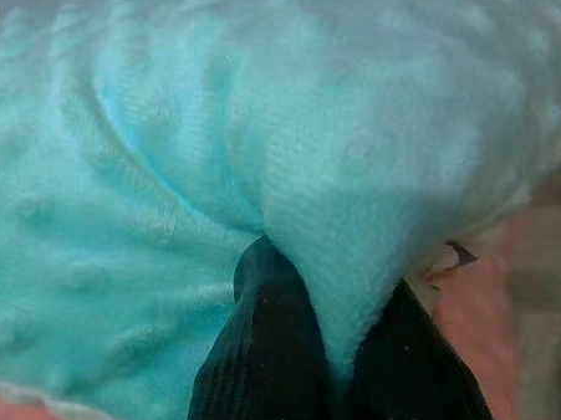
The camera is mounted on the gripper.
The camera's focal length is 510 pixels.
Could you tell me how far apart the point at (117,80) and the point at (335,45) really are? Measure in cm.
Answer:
4.8cm
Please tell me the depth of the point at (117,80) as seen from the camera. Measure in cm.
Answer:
10.9cm
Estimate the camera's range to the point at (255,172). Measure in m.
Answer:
0.087m
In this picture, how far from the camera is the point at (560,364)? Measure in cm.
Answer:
70.8cm
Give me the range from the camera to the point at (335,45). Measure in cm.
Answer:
9.3cm
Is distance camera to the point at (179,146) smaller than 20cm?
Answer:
yes
